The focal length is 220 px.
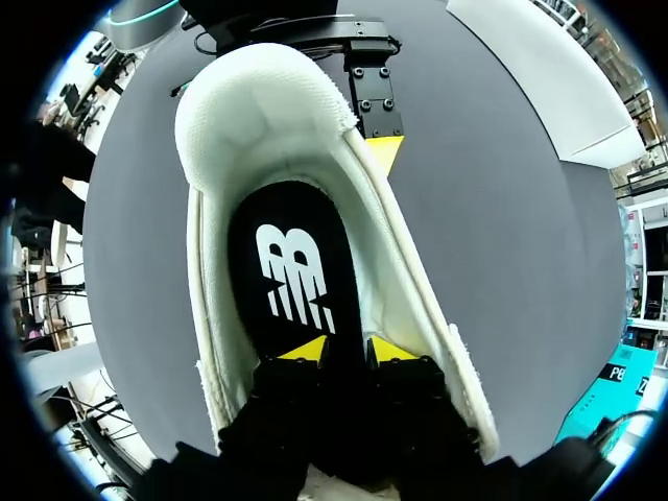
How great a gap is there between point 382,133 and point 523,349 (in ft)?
0.723

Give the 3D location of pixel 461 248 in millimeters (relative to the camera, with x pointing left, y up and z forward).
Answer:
(-84, 6, 149)

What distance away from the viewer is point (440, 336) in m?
0.081

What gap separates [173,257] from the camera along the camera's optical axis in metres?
0.142

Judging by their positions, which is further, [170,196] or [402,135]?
[170,196]

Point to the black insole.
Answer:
(291, 271)

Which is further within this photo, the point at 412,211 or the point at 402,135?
the point at 412,211

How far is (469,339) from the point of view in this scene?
5.78 inches

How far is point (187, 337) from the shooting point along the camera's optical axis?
139 mm

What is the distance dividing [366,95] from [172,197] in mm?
178

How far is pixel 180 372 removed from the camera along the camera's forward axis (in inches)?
5.37

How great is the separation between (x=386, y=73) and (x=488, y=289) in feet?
0.545

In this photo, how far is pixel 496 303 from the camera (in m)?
0.149

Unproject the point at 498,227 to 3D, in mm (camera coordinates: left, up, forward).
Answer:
(-124, 25, 152)

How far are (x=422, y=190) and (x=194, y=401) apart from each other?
10.84 inches

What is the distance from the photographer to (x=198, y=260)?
62mm

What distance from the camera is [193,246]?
61 millimetres
